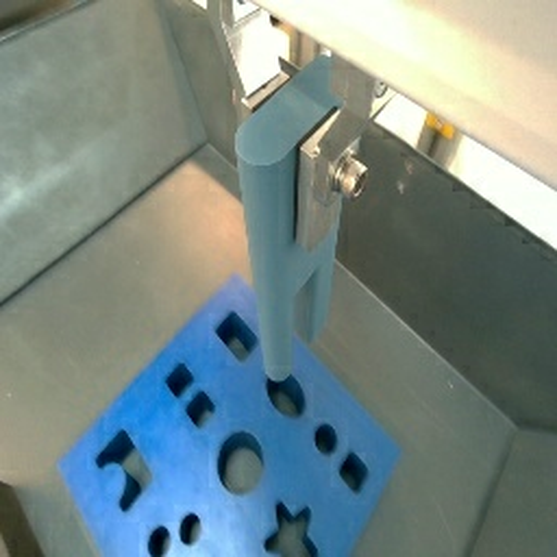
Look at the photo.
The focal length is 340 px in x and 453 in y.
Input: Can you see the wide bright-blue block? Return JSON.
Output: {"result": true}
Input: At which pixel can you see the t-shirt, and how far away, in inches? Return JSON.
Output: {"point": null, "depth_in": null}
Input: Farther one, the point at column 201, row 135 or the point at column 179, row 416? Return JSON.
Output: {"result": "point at column 201, row 135"}
